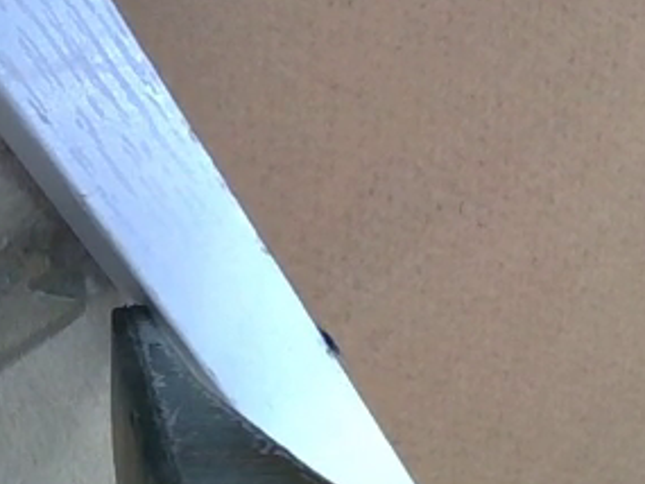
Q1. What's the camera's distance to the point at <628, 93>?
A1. approx. 19.0 cm

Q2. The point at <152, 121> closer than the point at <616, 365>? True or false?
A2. true

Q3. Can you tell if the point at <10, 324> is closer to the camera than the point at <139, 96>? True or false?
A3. false

